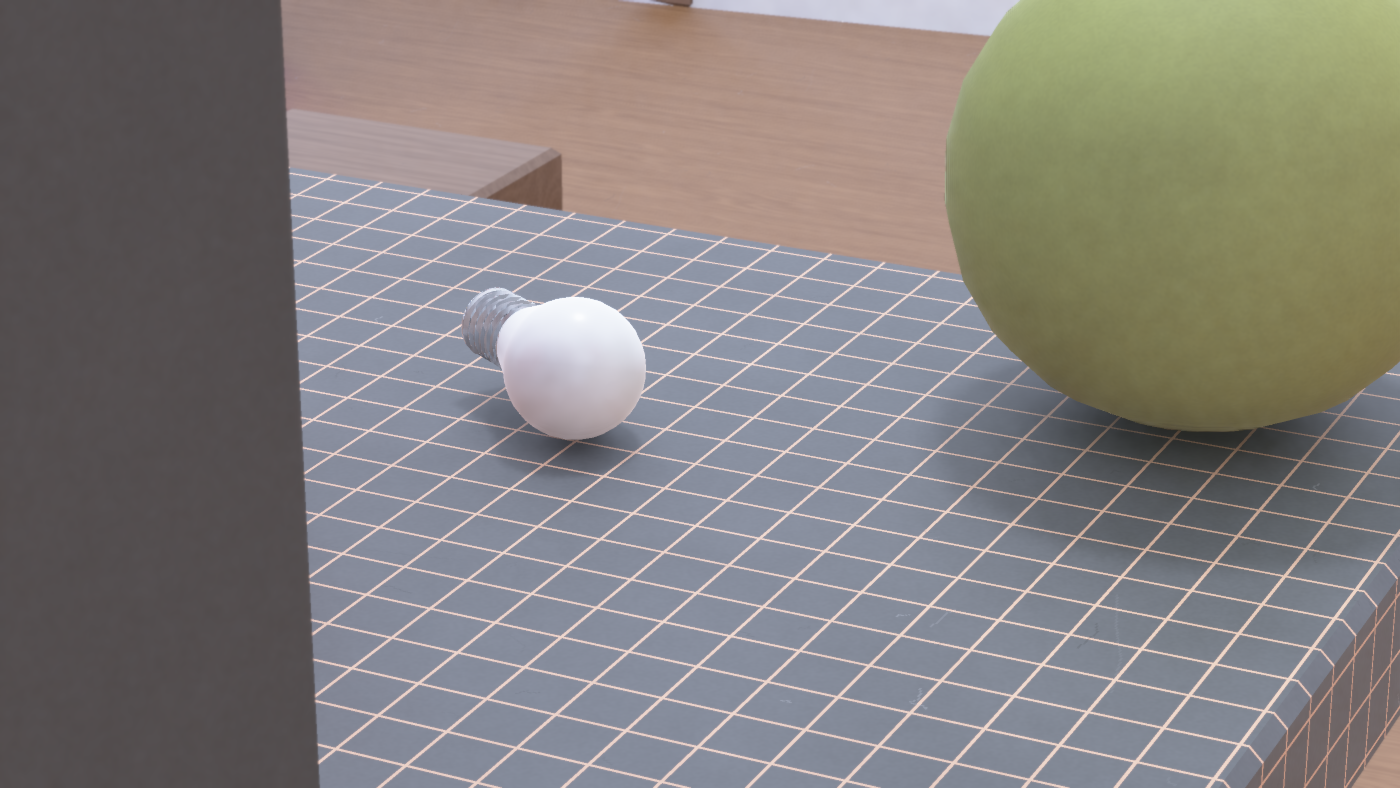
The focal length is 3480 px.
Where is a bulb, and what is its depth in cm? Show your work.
Position in the image: (559, 360)
Endpoints: (507, 390), (613, 309)
Size in the image = sqrt((613 - 507)^2 + (390 - 309)^2) = 133 px
Physical size ≈ 2.1 cm
Distance from the camera = focal length * physical size / size in the image = 3480 * 2.1 / 133 = 54.9 cm
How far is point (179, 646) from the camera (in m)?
0.258
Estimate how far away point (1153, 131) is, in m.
0.511
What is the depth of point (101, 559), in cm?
24.8
